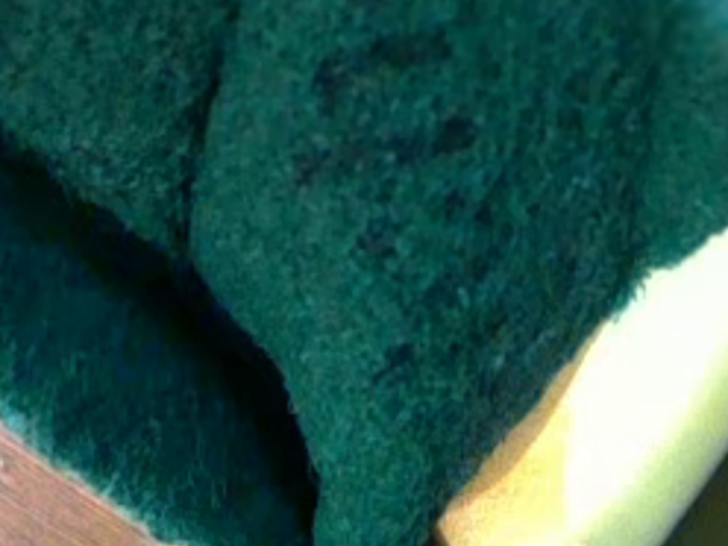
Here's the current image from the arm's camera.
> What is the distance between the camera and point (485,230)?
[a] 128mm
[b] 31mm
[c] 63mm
[c] 63mm
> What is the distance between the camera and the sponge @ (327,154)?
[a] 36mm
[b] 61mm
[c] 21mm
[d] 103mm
[b] 61mm
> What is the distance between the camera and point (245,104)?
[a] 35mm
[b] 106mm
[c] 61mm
[c] 61mm
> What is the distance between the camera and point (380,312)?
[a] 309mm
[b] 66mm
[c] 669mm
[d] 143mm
[b] 66mm
